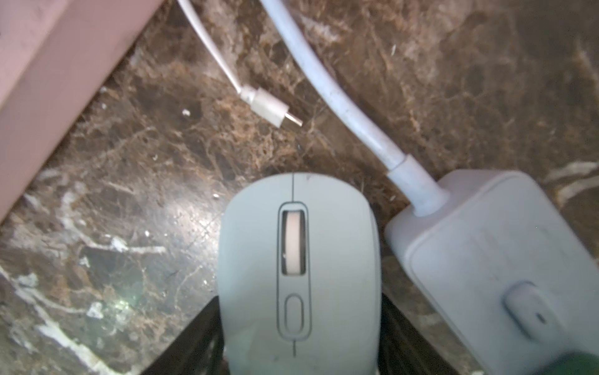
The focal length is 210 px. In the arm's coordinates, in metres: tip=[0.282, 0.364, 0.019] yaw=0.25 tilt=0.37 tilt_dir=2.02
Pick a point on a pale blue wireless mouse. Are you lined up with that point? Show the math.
Pale blue wireless mouse: pixel (298, 259)
Spot straight below the gripper: (299, 305)
Error right in the picture ≈ 0.001 m
Error up in the picture ≈ 0.032 m
Picture right, in the arm's axes = (cos(yaw), sin(yaw)) = (cos(0.25), sin(0.25)) = (0.969, 0.247)
Picture up, in the arm's axes = (-sin(yaw), cos(yaw)) = (-0.247, 0.969)
Move = error right · picture right + error up · picture up = 0.001 · (0.969, 0.247) + 0.032 · (-0.247, 0.969) = (-0.007, 0.031) m
New position = tip + move = (0.282, 0.364) + (-0.007, 0.031) = (0.275, 0.395) m
Length of the move = √((-0.007)² + 0.031²) = 0.032 m
Lined up (within 0.02 m)? 0.032 ≥ 0.02, so no
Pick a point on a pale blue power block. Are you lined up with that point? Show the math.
Pale blue power block: pixel (486, 259)
Spot straight below the gripper: (299, 305)
Error right in the picture ≈ 0.059 m
Error up in the picture ≈ 0.033 m
Picture right, in the arm's axes = (cos(yaw), sin(yaw)) = (cos(0.25), sin(0.25)) = (0.969, 0.247)
Picture up, in the arm's axes = (-sin(yaw), cos(yaw)) = (-0.247, 0.969)
Move = error right · picture right + error up · picture up = 0.059 · (0.969, 0.247) + 0.033 · (-0.247, 0.969) = (0.049, 0.047) m
New position = tip + move = (0.282, 0.364) + (0.049, 0.047) = (0.331, 0.411) m
Length of the move = √(0.049² + 0.047²) = 0.068 m
Lined up (within 0.02 m)? 0.068 ≥ 0.02, so no
